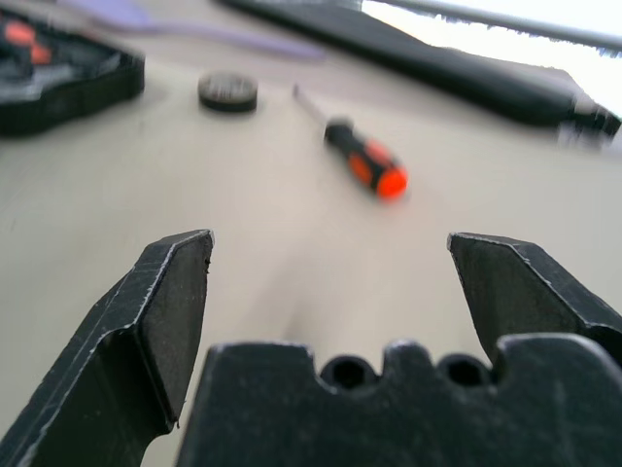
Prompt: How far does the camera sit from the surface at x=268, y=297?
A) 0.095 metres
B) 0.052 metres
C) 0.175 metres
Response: C

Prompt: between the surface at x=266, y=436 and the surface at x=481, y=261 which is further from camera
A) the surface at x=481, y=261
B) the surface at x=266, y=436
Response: A

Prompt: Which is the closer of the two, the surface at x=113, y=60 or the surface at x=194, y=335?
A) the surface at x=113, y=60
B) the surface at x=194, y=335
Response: B

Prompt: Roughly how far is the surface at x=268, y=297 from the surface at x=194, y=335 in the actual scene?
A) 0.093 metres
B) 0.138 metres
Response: A

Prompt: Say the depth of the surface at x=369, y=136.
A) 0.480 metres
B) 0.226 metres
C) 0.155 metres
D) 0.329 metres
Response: D

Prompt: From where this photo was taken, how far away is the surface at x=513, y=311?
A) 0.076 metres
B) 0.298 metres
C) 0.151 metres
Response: A

